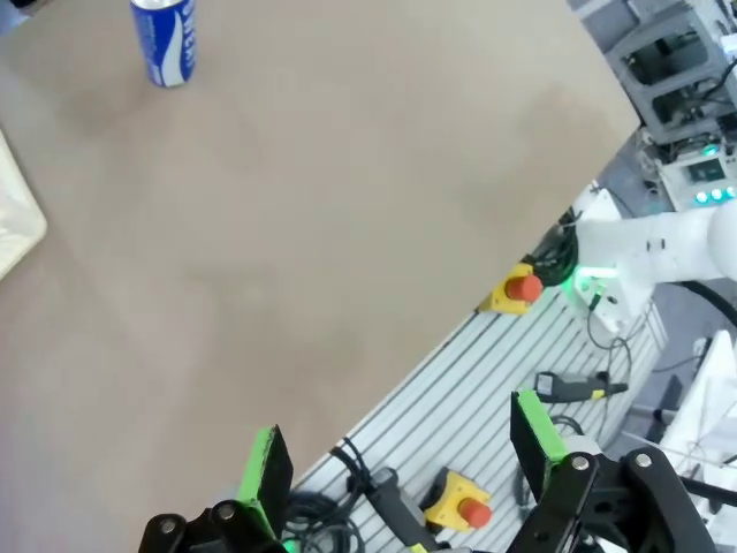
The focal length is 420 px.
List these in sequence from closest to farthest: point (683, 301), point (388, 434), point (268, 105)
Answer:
point (268, 105) < point (388, 434) < point (683, 301)

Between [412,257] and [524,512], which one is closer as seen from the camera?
[412,257]

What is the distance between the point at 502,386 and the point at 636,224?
352 millimetres

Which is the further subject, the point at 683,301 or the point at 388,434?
the point at 683,301

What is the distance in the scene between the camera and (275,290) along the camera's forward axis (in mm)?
387

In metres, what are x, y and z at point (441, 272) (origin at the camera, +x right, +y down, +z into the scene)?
(0.078, -0.012, 0.449)

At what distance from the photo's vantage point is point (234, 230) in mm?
375

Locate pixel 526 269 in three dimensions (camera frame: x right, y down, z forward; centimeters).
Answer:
(23.1, -2.1, 58.7)

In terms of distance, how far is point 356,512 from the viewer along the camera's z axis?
542 millimetres

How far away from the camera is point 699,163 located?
5.892 ft

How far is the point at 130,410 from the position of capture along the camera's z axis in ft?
1.10

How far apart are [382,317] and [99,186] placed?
12.27 inches

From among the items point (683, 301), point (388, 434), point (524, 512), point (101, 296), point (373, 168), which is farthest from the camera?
point (683, 301)

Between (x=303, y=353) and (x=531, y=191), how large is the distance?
345 mm

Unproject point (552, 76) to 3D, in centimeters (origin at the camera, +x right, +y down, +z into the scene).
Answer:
(27.1, -30.8, 52.7)

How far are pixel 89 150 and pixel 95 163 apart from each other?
16 millimetres

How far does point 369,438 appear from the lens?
56.4 cm

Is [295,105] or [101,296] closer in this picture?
[101,296]

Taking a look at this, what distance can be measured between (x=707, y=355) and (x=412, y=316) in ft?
2.79

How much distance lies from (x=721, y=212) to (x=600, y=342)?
35.3cm

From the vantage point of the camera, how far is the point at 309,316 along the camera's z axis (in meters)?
0.40

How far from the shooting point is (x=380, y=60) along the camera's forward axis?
1.414ft

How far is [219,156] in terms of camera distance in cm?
37.0
